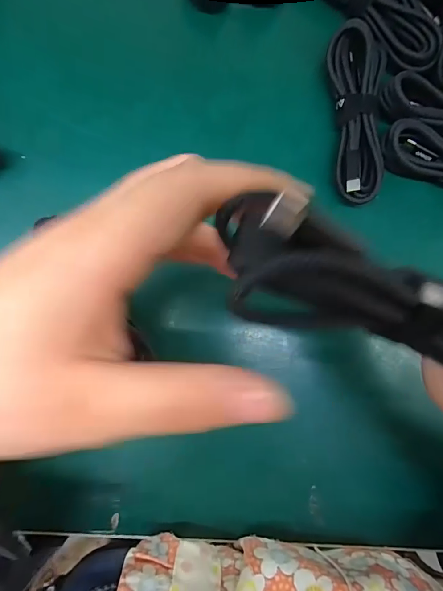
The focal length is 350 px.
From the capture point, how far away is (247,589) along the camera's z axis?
0.170 metres

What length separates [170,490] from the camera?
8.99 inches

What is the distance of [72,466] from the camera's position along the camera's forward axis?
0.231 m

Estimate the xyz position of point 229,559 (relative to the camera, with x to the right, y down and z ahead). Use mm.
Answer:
(4, 151, 199)

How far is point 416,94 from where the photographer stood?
0.756ft

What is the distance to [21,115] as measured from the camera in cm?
22.2

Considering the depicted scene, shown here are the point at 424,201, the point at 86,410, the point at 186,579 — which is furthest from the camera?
the point at 424,201

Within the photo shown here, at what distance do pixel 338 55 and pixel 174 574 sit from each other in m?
0.324

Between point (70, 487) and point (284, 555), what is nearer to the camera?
point (284, 555)

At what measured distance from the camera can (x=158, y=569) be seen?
0.179 m

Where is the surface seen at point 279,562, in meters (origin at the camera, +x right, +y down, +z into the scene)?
(0.031, 0.142, 0.186)

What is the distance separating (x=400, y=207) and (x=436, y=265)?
2.56 inches

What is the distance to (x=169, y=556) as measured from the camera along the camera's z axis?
0.189 meters

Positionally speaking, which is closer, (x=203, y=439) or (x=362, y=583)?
(x=362, y=583)

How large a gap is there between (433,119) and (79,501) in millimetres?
345

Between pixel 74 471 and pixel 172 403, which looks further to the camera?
pixel 74 471

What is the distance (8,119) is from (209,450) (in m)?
0.252

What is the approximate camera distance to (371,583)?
18.6 cm

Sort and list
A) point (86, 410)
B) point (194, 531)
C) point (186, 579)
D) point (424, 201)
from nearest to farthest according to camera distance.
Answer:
point (86, 410)
point (186, 579)
point (194, 531)
point (424, 201)

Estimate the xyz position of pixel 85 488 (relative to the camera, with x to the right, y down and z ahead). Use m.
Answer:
(-0.091, 0.129, 0.232)

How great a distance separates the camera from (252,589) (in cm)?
17.1

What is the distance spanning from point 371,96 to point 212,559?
0.979ft

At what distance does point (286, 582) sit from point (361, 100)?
28.4 cm
